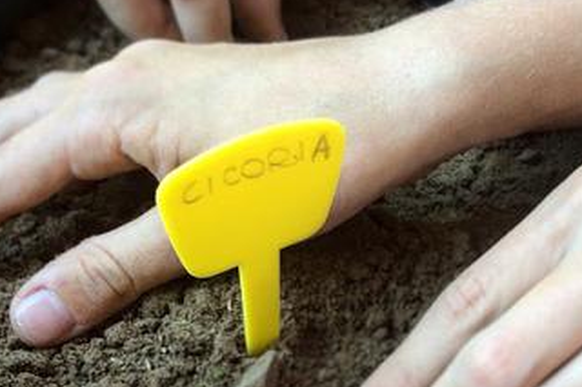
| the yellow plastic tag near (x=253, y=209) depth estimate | 20 in |
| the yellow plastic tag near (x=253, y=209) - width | 2 in |
